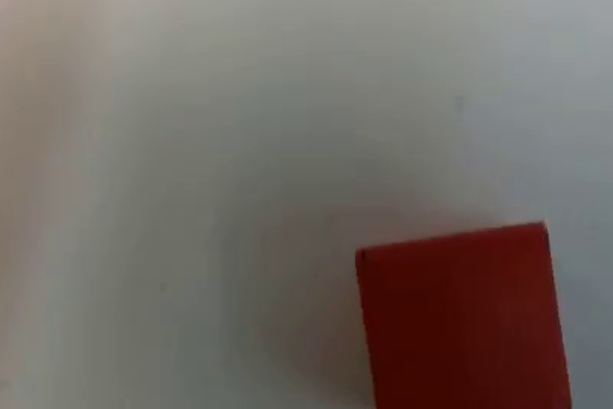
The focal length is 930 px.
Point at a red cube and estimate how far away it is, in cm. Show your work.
Position in the image: (461, 307)
Endpoints: (368, 342), (557, 316)
Size in pixels = sqrt((557 - 368)^2 + (342 - 316)^2) = 191 px
Actual size ≈ 4.5 cm
Depth = focal length * actual size / size in pixels = 930 * 4.5 / 191 = 21.9 cm
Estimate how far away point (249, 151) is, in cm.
28.0
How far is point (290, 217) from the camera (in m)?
0.279
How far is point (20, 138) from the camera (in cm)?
28.5
